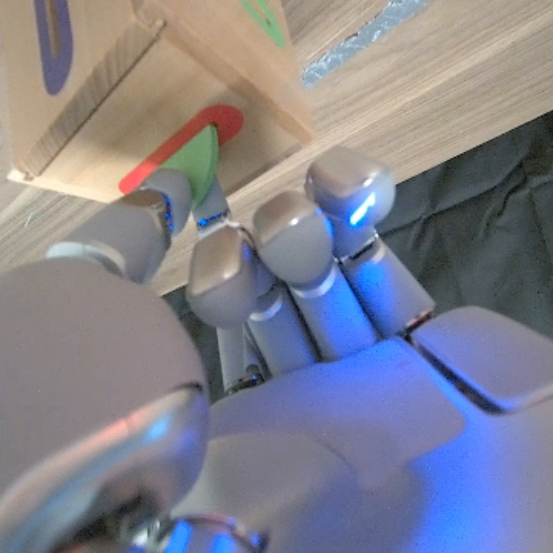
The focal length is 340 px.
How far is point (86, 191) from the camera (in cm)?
14.1
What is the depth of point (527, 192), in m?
0.422
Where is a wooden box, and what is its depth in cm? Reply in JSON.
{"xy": [126, 69], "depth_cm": 9.9}
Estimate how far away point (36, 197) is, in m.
0.253
